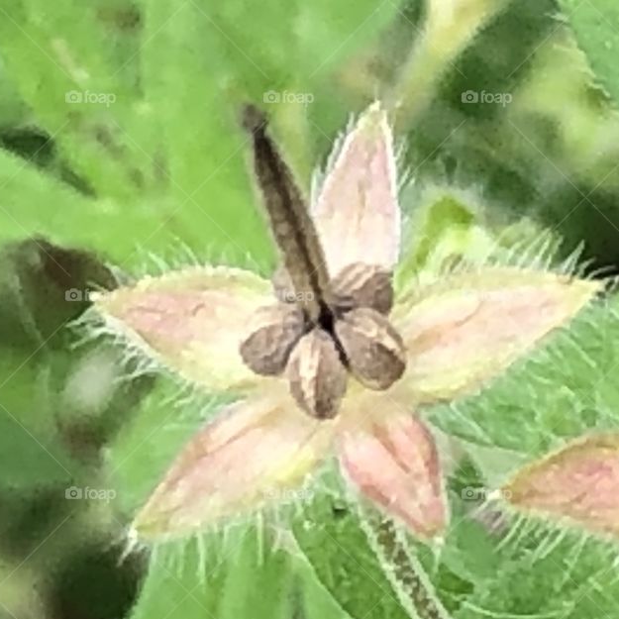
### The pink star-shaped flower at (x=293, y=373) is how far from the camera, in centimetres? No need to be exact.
6

